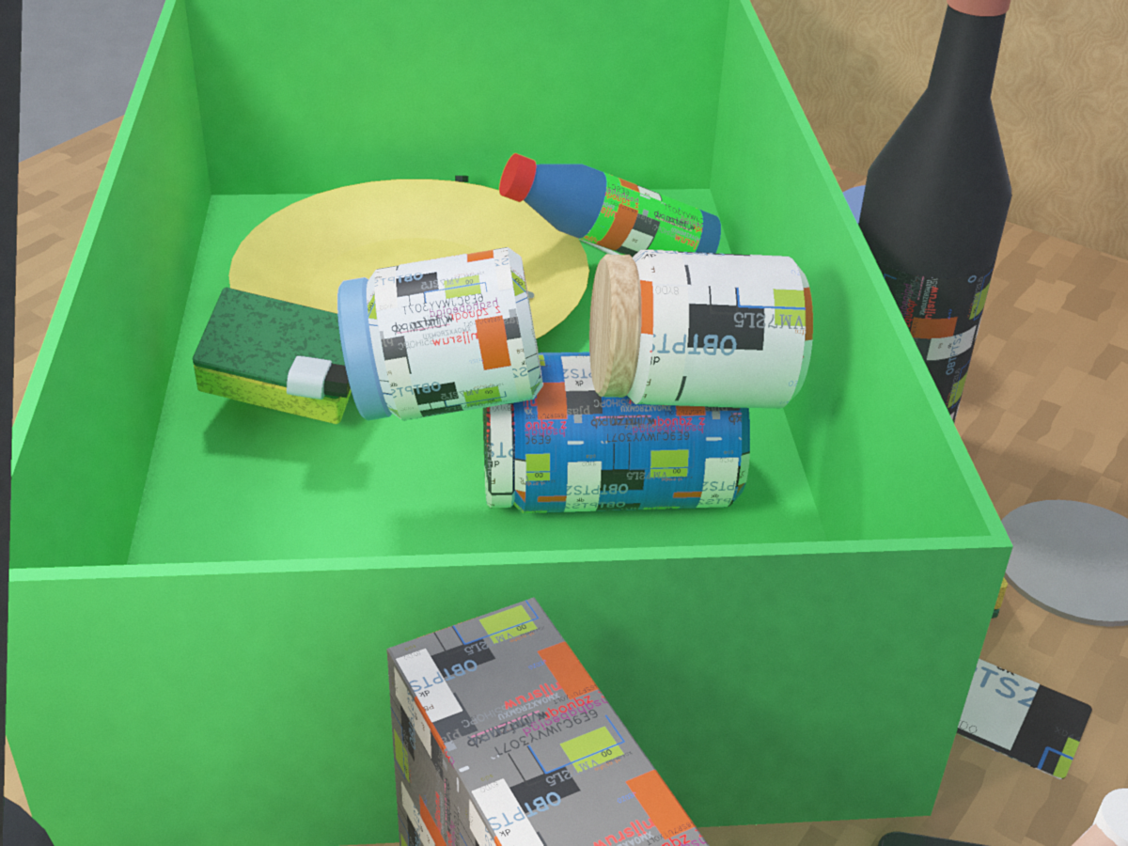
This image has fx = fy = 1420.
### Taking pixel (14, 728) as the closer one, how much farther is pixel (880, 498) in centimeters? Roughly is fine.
13

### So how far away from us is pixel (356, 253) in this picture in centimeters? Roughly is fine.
102

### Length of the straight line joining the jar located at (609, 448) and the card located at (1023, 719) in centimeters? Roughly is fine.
25

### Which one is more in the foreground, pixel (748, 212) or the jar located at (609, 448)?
jar located at (609, 448)

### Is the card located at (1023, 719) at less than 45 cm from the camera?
No

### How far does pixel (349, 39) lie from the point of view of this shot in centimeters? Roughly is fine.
102

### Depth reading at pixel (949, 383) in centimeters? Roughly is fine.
80

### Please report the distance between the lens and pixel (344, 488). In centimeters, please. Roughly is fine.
83

